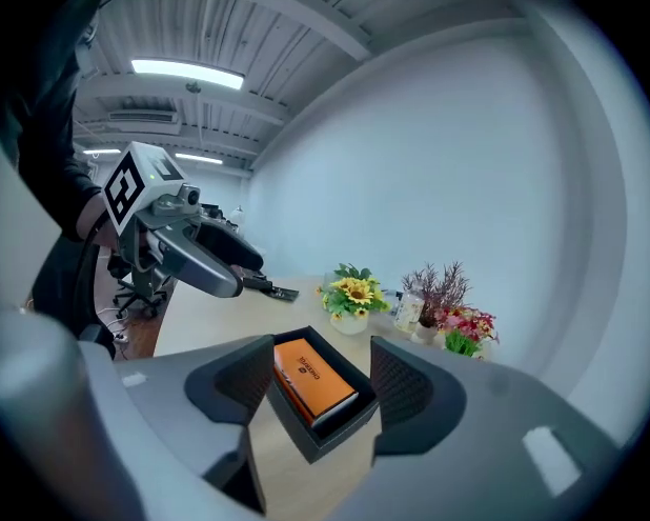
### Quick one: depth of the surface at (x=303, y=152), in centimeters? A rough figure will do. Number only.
182

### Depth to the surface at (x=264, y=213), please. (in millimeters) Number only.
2831

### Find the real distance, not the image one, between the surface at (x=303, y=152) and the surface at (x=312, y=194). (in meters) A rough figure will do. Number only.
0.74

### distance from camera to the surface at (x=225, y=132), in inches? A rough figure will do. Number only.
107

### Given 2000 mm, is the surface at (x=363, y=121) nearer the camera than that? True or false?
True.

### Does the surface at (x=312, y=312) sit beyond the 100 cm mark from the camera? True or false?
False.

